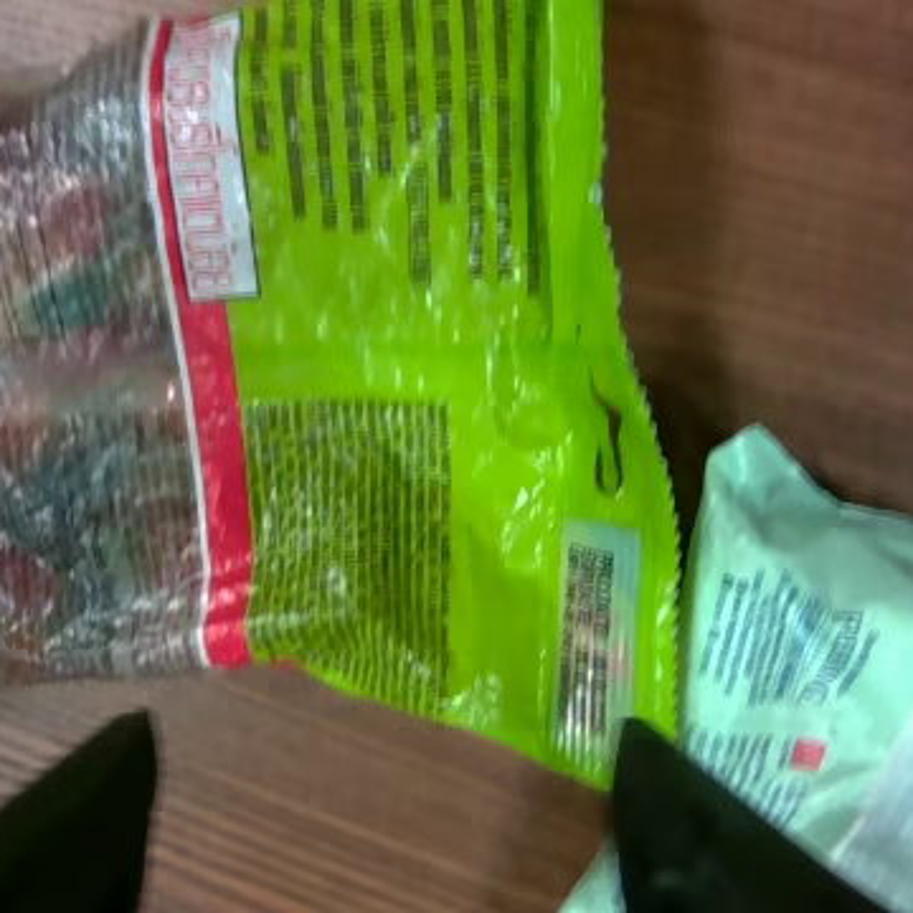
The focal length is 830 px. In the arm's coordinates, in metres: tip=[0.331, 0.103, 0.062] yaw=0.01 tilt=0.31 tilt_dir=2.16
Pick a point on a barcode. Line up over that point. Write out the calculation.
Barcode: at (599, 622)
Spot straight below the gripper: (436, 599)
Offset right in the image ≈ 0.028 m
Offset up in the image ≈ -0.001 m
Image right, in the arm's axes = (cos(yaw), sin(yaw)) = (cos(0.01), sin(0.01)) = (1.000, 0.010)
Image up, in the arm's axes = (-sin(yaw), cos(yaw)) = (-0.010, 1.000)
Move = offset right · image right + offset up · image up = 0.028 · (1.000, 0.010) + (-0.001) · (-0.010, 1.000) = (0.028, -0.001) m
Goal = tip + move = (0.331, 0.103) + (0.028, -0.001) = (0.359, 0.102) m
Distance to move = √(0.028² + (-0.001)²) = 0.028 m
Lined up already (within 0.02 m)? 0.028 ≥ 0.02, so no
